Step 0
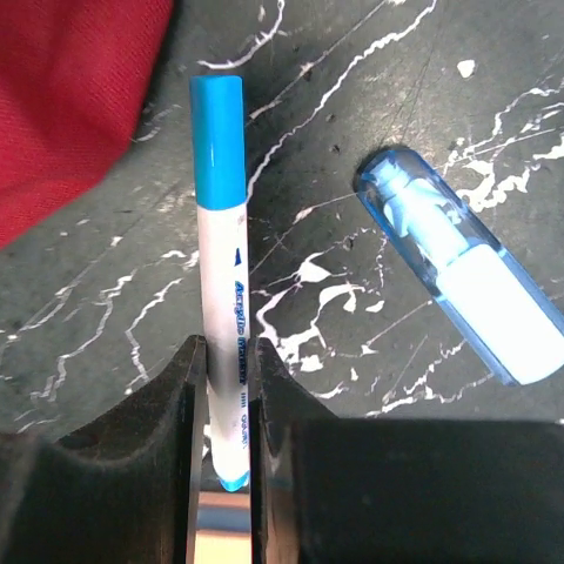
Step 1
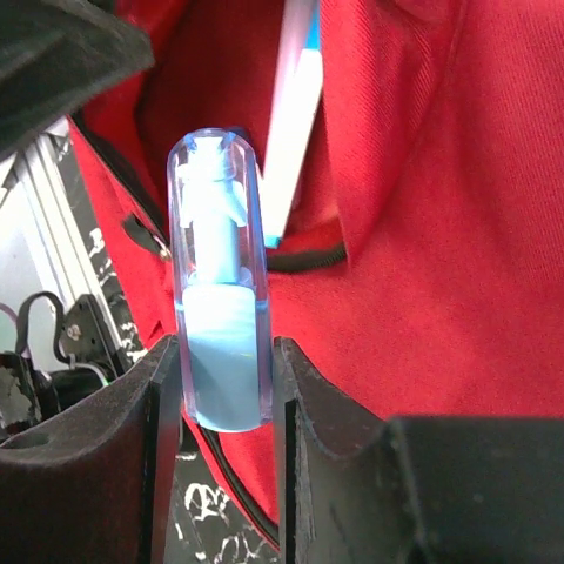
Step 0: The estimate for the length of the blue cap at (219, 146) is 30 millimeters.
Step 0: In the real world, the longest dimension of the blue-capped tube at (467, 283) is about 82 millimeters.
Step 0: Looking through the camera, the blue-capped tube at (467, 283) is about 145 millimeters away.
